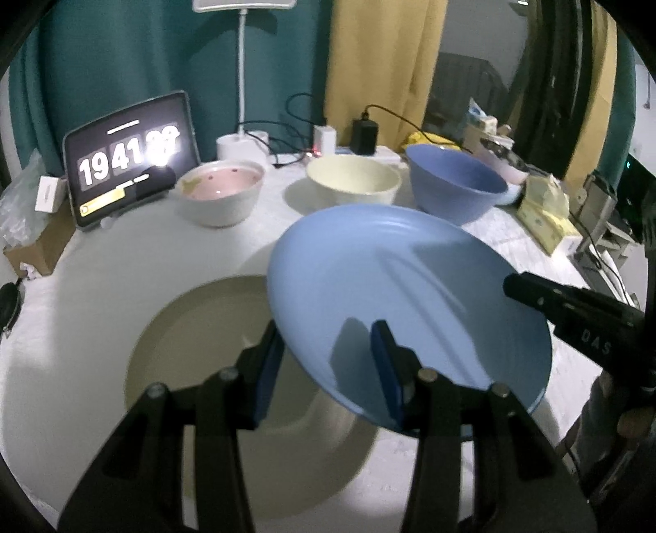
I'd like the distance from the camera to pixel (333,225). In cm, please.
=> about 18.8 centimeters
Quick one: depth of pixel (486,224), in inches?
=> about 14.0 inches
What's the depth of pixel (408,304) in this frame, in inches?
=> about 6.3 inches
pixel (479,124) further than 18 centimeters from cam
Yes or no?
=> yes
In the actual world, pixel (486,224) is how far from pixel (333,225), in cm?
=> about 31.4 centimeters
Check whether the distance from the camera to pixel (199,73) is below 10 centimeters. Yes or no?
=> no
